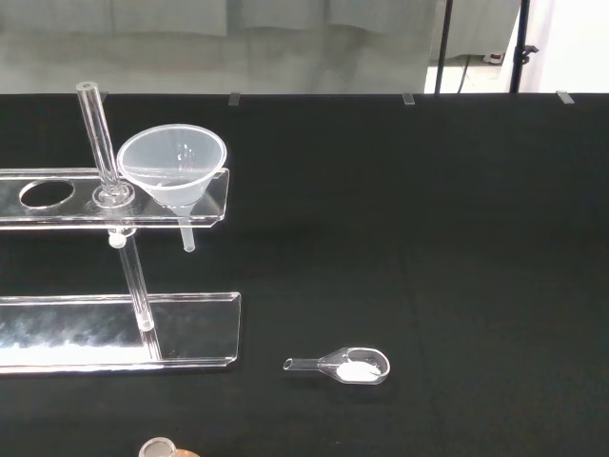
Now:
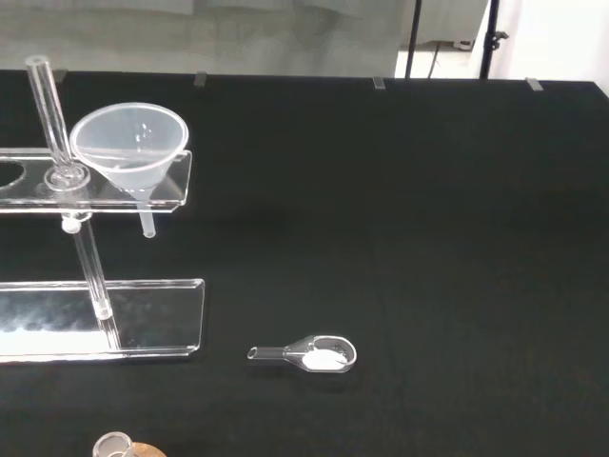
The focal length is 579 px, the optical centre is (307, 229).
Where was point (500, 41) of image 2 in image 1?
[530, 55]
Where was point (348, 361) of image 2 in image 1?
[382, 373]
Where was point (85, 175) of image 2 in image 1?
[130, 193]
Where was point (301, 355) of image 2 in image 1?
[335, 367]
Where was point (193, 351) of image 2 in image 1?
[231, 362]
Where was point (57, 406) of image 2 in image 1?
[103, 413]
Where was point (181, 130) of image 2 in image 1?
[220, 150]
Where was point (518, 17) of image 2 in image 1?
[547, 31]
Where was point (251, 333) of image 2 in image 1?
[286, 345]
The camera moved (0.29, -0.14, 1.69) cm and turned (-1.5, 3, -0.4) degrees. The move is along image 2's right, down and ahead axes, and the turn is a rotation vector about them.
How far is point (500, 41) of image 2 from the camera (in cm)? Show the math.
Match in image 1: (530, 55)
Lens distortion: small
Corrected for the turn = (530, 55) rotated by (1.5, -3, 0.4) degrees = (499, 43)
Parallax in y = 43 - 41 = 2 px, too small to triangulate
Depth by eye ~ 138.4 cm
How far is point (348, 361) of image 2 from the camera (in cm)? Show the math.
Match in image 1: (382, 373)
Lens distortion: small
Corrected for the turn = (382, 373) rotated by (1.5, -3, 0.4) degrees = (350, 357)
Parallax in y = 357 - 361 = -4 px, too small to triangulate
Depth by eye ~ 57.3 cm
